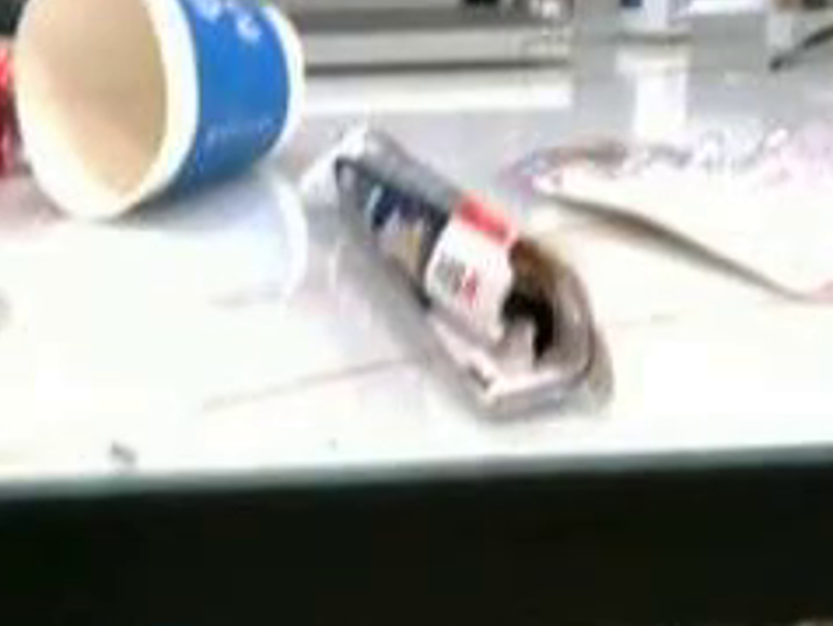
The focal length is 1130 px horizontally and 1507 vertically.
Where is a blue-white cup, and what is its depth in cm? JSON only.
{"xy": [155, 82], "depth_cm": 49.0}
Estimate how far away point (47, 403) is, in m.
0.319
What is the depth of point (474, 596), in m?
0.306
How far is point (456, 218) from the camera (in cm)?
34.8
